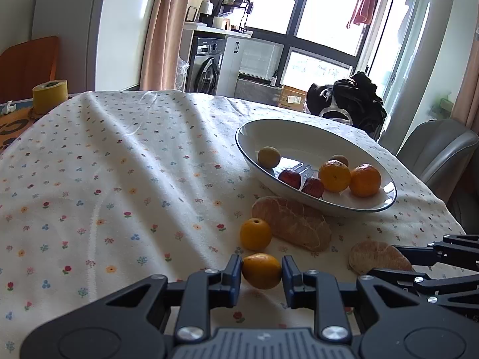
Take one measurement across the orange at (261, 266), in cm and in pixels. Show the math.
Physical span ≈ 2.2 cm
Edges: (261, 253), (261, 289)
Apparent span = 289 − 253 = 36 px
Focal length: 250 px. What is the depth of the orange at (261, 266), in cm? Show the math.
Depth = focal length × physical span / apparent span = 250 × 2.2 / 36 = 15.3 cm
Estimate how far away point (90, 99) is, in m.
0.357
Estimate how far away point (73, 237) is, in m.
0.155
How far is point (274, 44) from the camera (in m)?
2.442
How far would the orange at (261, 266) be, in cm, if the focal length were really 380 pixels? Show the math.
Depth = focal length × physical span / apparent span = 380 × 2.2 / 36 = 23.2 cm
